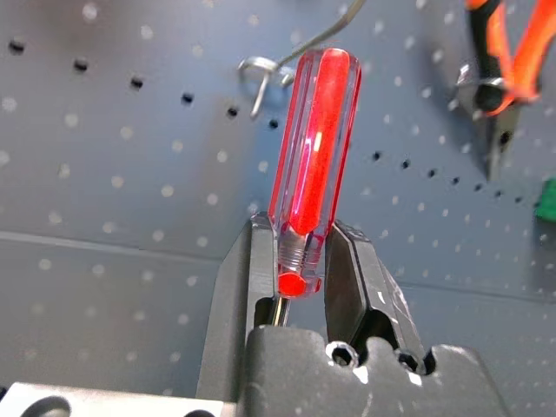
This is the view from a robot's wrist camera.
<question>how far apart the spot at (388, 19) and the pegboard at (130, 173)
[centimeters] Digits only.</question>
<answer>17.2</answer>
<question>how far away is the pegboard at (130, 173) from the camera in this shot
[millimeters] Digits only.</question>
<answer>173</answer>
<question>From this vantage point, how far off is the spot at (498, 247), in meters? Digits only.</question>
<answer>0.260</answer>
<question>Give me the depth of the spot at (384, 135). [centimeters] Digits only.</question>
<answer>21.4</answer>
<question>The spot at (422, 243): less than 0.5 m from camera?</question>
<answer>Yes.</answer>
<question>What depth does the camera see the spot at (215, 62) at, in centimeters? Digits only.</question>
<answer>17.6</answer>
